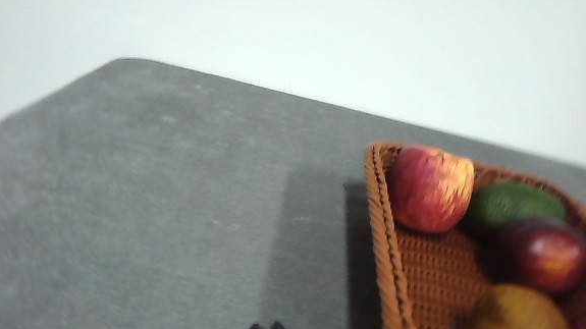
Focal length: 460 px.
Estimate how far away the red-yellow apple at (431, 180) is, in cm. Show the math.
Actual span: about 7.0 cm
Edges: (421, 231), (438, 148)
Span in pixels = sqrt((438 - 421)^2 + (231 - 148)^2) = 85 px
Distance from the camera = focal length * actual span / span in pixels = 460 * 7.0 / 85 = 37.9 cm
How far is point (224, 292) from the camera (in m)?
0.306
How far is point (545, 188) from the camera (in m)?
0.425
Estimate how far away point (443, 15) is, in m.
0.634
